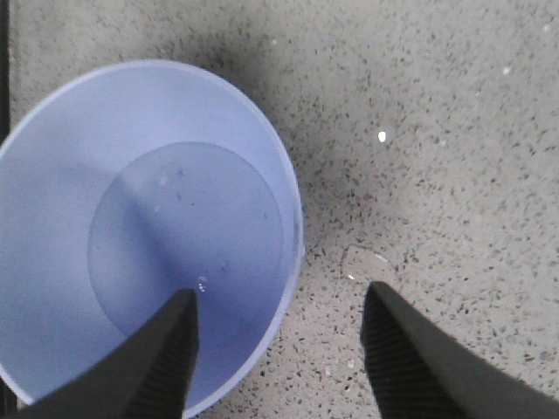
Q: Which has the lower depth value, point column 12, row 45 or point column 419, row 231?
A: Looks like point column 419, row 231.
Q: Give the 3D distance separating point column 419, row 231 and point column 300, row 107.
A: Just about 9.5 centimetres.
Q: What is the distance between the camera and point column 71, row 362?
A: Approximately 19.2 centimetres.
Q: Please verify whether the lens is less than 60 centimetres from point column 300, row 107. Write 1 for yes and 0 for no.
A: 1
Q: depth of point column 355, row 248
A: Roughly 22.3 centimetres.
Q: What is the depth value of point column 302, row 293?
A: It's 22.5 centimetres away.
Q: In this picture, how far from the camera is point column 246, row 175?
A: It's roughly 22.7 centimetres from the lens.
